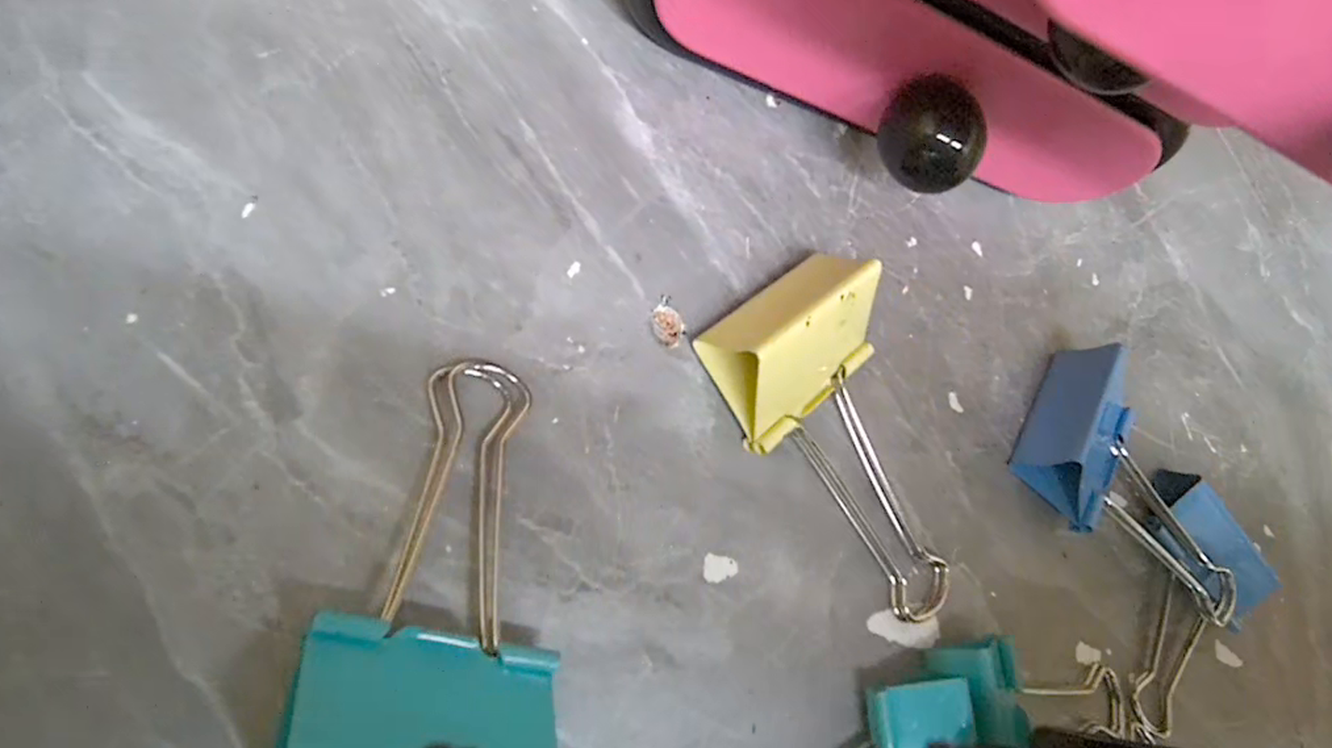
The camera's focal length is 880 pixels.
- Sliding the yellow clip near (788, 346) straight sideways in the image until it meets the teal binder clip near (393, 692), which direction would it travel: left or right?
- Left.
- If this image were displayed normally, would the teal binder clip near (393, 692) show up on the right or left half?
- Left.
